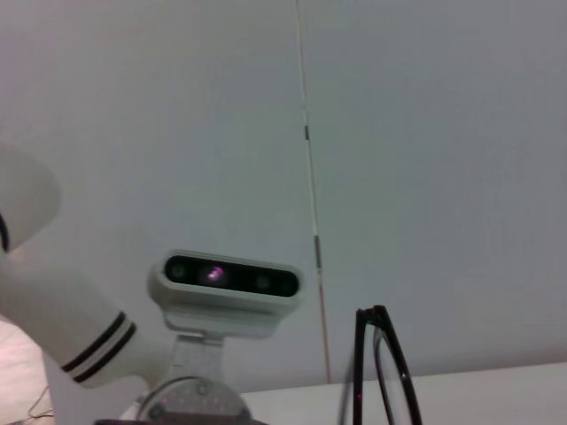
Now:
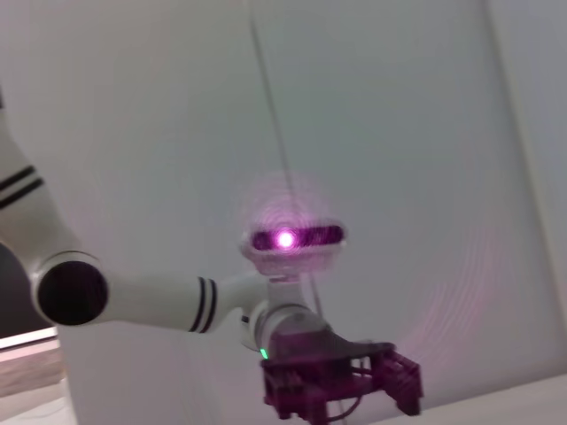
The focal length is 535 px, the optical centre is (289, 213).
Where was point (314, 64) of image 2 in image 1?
out of view
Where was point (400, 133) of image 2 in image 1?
[455, 56]
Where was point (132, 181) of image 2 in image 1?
[115, 87]
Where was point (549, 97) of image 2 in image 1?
out of view
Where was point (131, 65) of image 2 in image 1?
out of view
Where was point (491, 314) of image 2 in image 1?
[529, 289]
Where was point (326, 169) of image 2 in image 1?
[354, 95]
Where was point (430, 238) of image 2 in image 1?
[471, 193]
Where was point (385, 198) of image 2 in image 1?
[423, 139]
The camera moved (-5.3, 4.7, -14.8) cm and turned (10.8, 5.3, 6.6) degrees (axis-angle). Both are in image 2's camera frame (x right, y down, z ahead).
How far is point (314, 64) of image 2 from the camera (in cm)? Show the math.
Match in image 1: out of view, so can't triangulate
Estimated depth ≈ 88.6 cm
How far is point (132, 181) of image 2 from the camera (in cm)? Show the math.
Match in image 1: (115, 87)
Lens distortion: small
Without the rotation = (115, 87) rotated by (-10.8, -5.3, -6.6) degrees = (55, 211)
Shift in x = 55 − 132 = -77 px
Pixels from centre = 55 − 289 = -234 px
Depth = (focal length × move right − pixels from centre × move ahead) ÷ shift = (535 × (-5.3) − (-234) × (-14.8)) ÷ (-77) = (-2835.5 − 3463.2) ÷ (-77) = -6298.7 ÷ (-77) = 81.8 cm
